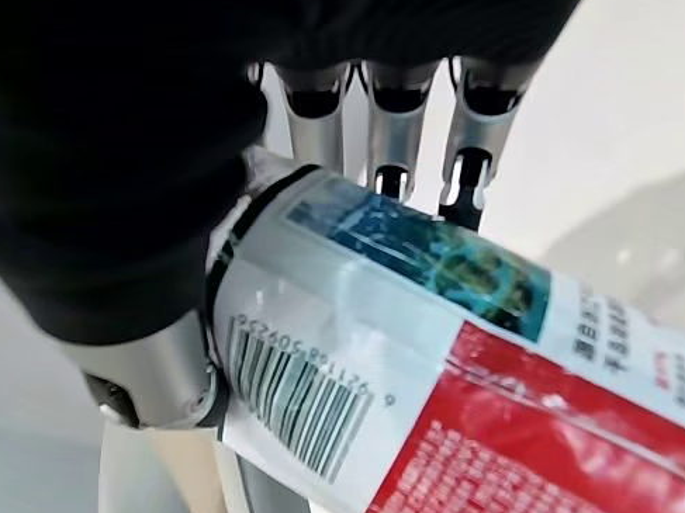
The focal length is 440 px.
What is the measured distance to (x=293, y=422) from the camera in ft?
0.29

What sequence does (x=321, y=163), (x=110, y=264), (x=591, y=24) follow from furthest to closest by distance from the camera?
(x=591, y=24) > (x=321, y=163) > (x=110, y=264)

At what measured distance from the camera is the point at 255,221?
0.10m

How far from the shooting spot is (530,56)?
0.243ft

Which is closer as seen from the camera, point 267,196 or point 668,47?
point 267,196

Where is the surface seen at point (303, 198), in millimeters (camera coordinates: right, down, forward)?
(-9, -13, 102)

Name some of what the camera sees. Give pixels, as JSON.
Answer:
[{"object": "bottle", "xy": [463, 412]}]

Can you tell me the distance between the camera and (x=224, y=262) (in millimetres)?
93

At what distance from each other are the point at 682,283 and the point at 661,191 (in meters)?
0.05

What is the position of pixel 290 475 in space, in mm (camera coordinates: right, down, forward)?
(-12, 49, 96)

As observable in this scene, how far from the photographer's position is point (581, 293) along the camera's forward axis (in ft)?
0.32

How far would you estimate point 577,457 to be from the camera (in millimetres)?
80

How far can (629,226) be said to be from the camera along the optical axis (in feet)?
0.78

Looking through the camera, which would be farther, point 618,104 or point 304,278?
point 618,104

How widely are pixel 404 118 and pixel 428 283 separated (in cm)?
6.0

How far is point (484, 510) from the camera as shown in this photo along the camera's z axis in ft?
0.27

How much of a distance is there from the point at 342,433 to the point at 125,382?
0.04 metres

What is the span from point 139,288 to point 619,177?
26.9 cm
